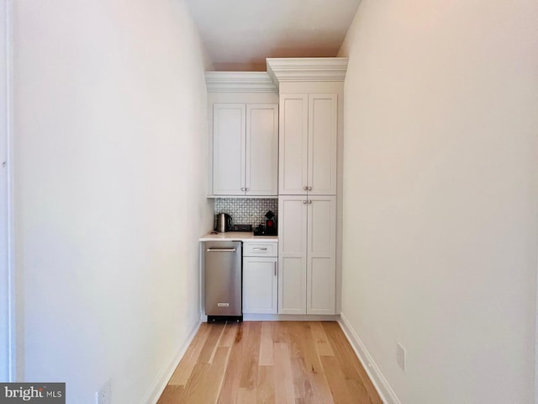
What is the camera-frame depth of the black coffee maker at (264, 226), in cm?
326.0
